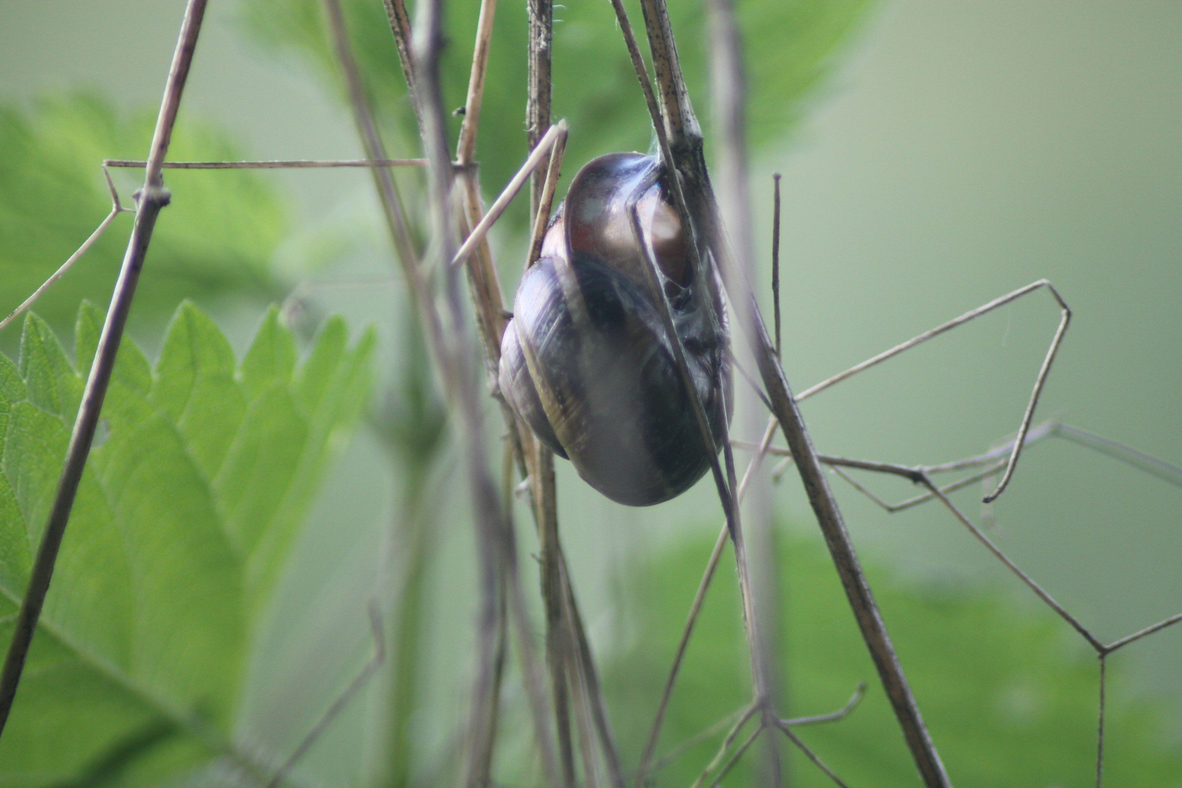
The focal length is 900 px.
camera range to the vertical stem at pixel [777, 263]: 2.3 inches
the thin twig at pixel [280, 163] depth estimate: 2.3 inches
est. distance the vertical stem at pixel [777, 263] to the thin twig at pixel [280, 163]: 1.3 inches
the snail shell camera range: 2.2 inches
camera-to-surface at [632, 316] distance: 2.2 inches
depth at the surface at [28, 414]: 2.6 inches
